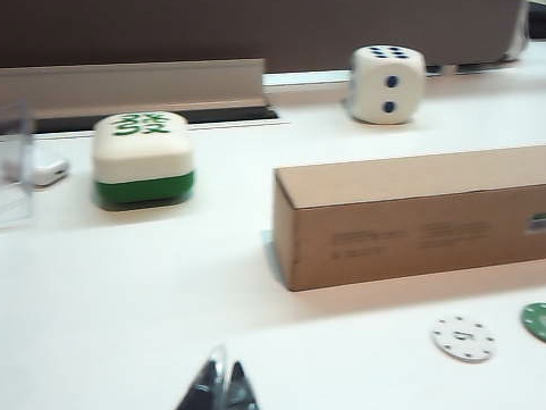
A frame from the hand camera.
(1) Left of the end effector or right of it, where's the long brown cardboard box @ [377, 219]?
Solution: Right, no doubt.
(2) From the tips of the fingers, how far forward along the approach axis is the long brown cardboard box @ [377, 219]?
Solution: 9 inches ahead.
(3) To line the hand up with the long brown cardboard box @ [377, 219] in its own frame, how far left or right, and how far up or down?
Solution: You'd move 3 inches to the right and 5 inches down.
